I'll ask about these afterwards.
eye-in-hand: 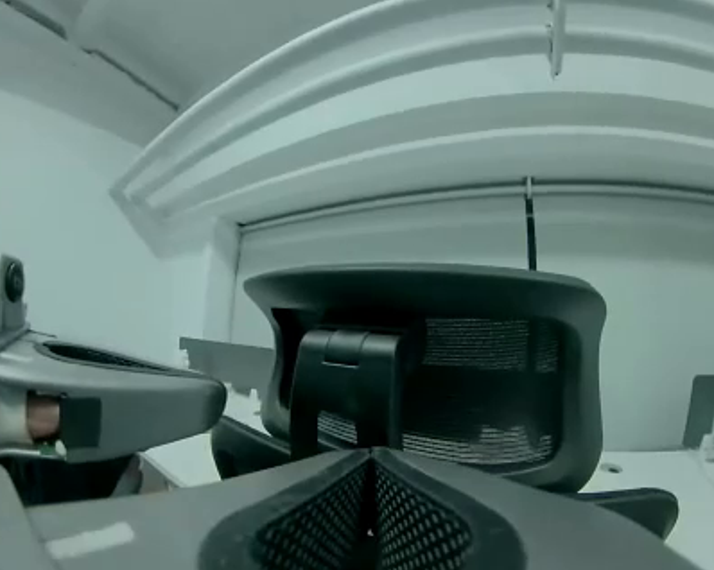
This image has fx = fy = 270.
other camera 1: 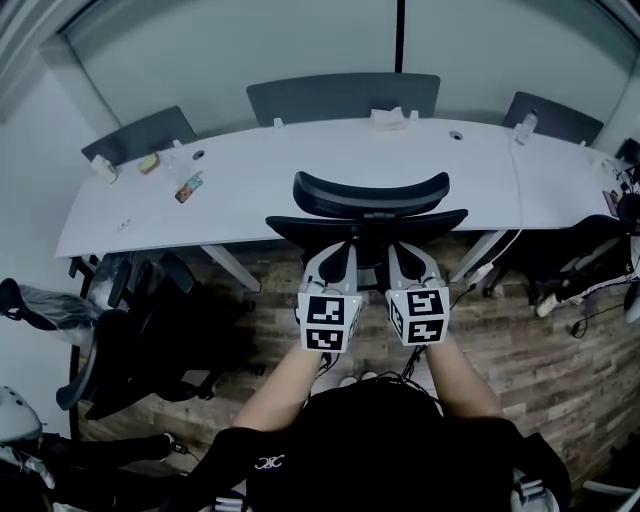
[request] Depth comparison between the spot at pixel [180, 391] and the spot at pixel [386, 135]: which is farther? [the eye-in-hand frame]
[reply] spot at pixel [386, 135]
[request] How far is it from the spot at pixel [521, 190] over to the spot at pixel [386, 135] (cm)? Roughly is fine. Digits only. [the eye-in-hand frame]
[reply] 63
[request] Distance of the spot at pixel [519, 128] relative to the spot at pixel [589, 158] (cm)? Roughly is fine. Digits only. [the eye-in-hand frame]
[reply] 30
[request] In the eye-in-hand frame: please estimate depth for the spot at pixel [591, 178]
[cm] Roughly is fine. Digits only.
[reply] 88
